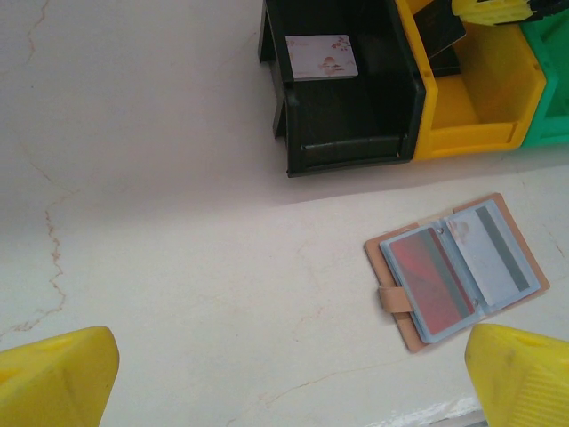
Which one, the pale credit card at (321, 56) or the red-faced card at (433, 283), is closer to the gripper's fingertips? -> The red-faced card
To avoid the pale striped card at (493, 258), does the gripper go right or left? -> Left
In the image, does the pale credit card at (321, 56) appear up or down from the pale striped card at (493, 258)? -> Up
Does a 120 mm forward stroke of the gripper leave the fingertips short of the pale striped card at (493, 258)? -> Yes
